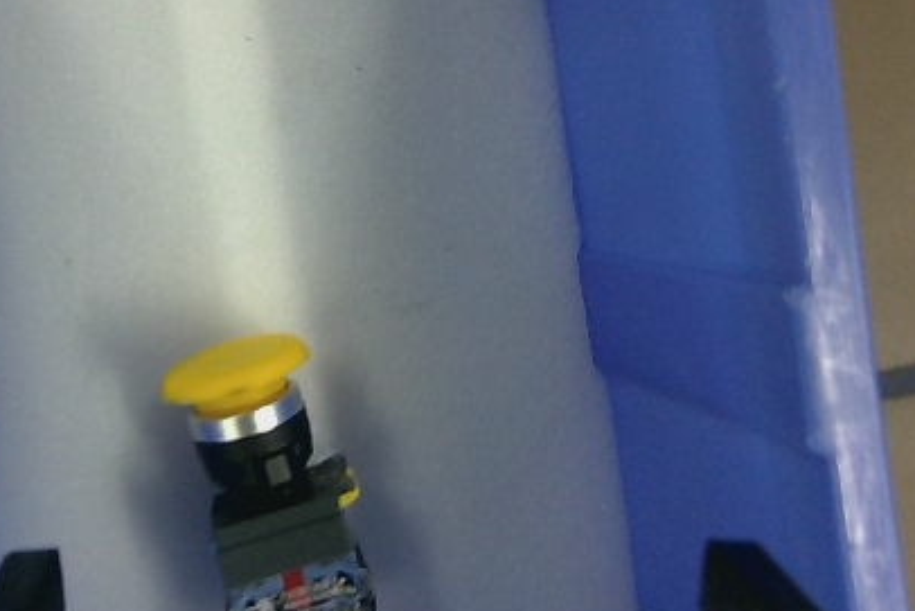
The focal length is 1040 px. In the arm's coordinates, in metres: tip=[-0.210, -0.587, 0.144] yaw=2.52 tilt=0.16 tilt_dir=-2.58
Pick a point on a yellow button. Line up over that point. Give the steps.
Yellow button: pixel (237, 375)
Where the gripper would land: (316, 432)
Error right in the image ≈ -0.021 m
Error up in the image ≈ 0.021 m
Image right, in the arm's axes = (cos(yaw), sin(yaw)) = (cos(2.52), sin(2.52)) = (-0.813, 0.582)
Image up, in the arm's axes = (-sin(yaw), cos(yaw)) = (-0.582, -0.813)
Move = error right * image right + error up * image up = -0.021 * (-0.813, 0.582) + 0.021 * (-0.582, -0.813) = (0.005, -0.029) m
New position = tip + move = (-0.210, -0.587) + (0.005, -0.029) = (-0.205, -0.616) m
Length of the move = sqrt(0.005^2 + (-0.029)^2) = 0.029 m
Lined up before moving (within 0.02 m)? 0.029 >= 0.02, so no
